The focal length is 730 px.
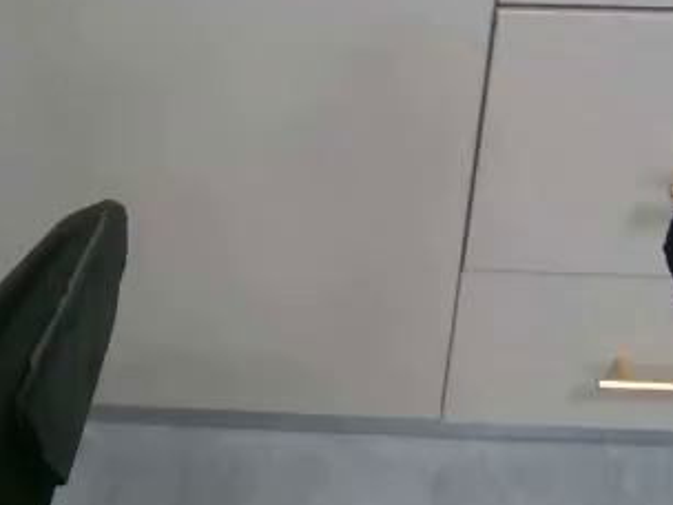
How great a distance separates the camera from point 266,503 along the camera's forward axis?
2.584ft

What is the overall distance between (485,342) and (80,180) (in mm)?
425

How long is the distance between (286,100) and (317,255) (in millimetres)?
173

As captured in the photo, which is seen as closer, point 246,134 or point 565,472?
point 246,134

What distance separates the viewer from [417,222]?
0.620 m

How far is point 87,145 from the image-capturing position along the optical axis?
56.6 cm

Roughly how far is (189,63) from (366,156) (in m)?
0.151

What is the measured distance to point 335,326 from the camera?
0.744 metres

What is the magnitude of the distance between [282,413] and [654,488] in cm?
43.5

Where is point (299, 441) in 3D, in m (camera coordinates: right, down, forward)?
(-0.043, 0.217, 0.831)

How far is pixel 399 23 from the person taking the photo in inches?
18.77

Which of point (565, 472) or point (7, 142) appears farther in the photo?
point (565, 472)

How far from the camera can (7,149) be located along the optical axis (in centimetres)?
56.8

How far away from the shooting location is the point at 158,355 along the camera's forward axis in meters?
0.789

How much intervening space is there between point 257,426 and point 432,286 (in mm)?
294

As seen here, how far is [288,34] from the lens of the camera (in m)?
0.486

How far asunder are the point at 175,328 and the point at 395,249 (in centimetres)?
25.6

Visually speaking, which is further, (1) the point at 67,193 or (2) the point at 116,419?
(2) the point at 116,419

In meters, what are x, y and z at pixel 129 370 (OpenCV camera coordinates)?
(-0.234, 0.133, 0.817)

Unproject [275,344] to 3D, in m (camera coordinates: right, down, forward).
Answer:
(-0.066, 0.097, 0.771)

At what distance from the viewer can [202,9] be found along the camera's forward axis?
1.560 feet
